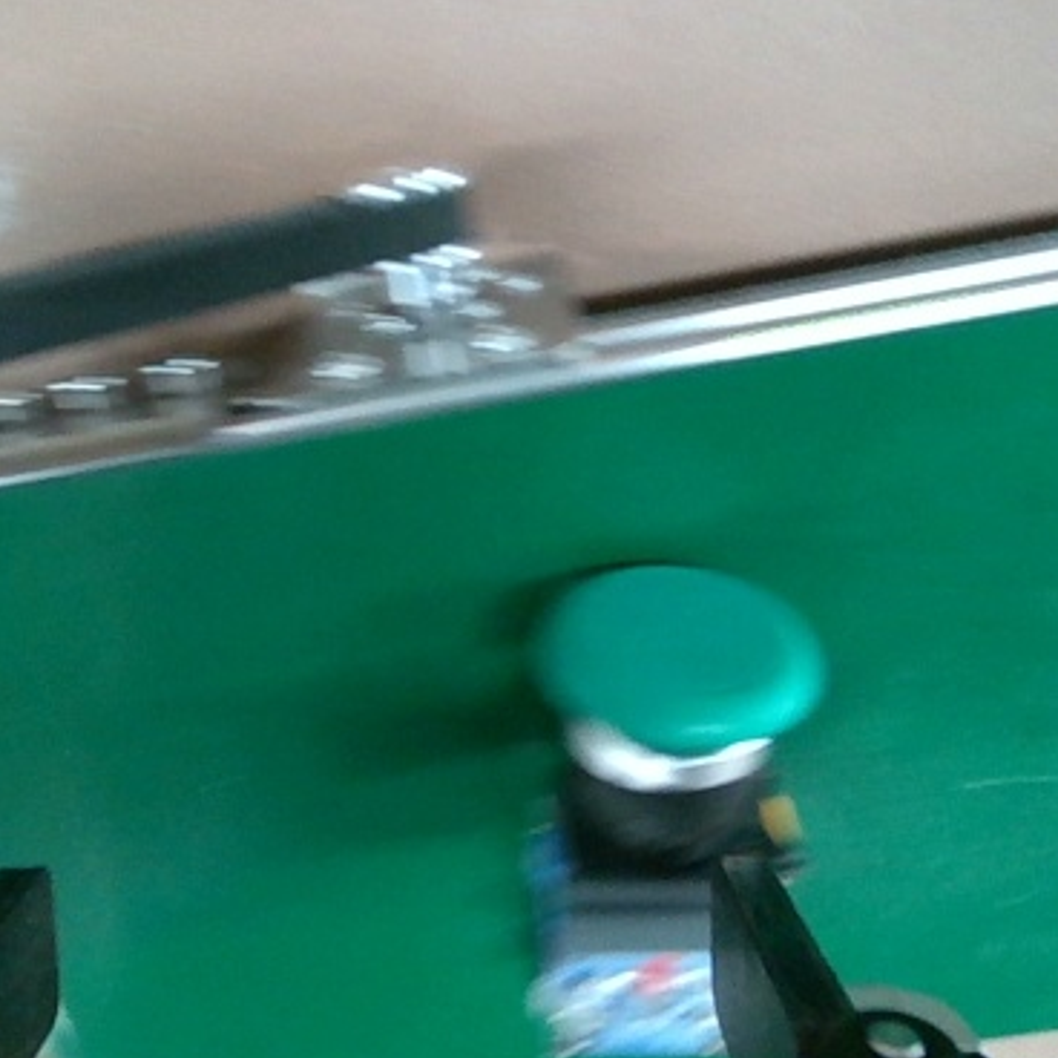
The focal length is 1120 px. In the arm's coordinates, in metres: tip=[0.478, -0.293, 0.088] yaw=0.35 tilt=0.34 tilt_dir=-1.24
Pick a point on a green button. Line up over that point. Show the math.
Green button: at (679, 685)
Spot straight below the gripper: (399, 766)
Error right in the picture ~ 0.044 m
Error up in the picture ~ 0.024 m
Picture right, in the arm's axes = (cos(yaw), sin(yaw)) = (cos(0.35), sin(0.35)) = (0.939, 0.343)
Picture up, in the arm's axes = (-sin(yaw), cos(yaw)) = (-0.343, 0.939)
Move = error right * picture right + error up * picture up = 0.044 * (0.939, 0.343) + 0.024 * (-0.343, 0.939) = (0.033, 0.038) m
Target = tip + move = (0.478, -0.293) + (0.033, 0.038) = (0.511, -0.255) m
Length of the move = sqrt(0.033**2 + 0.038**2) = 0.050 m
Lined up to begin with (within 0.02 m)? 0.050 >= 0.02, so no
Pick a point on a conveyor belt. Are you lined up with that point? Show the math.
Conveyor belt: at (254, 717)
Spot straight below the gripper: (399, 766)
Error right in the picture ~ -0.024 m
Error up in the picture ~ 0.010 m
Picture right, in the arm's axes = (cos(yaw), sin(yaw)) = (cos(0.35), sin(0.35)) = (0.939, 0.343)
Picture up, in the arm's axes = (-sin(yaw), cos(yaw)) = (-0.343, 0.939)
Move = error right * picture right + error up * picture up = -0.024 * (0.939, 0.343) + 0.010 * (-0.343, 0.939) = (-0.026, 0.001) m
Target = tip + move = (0.478, -0.293) + (-0.026, 0.001) = (0.452, -0.292) m
Length of the move = sqrt((-0.026)**2 + 0.001**2) = 0.026 m
Lined up (within 0.02 m)? 0.026 >= 0.02, so no
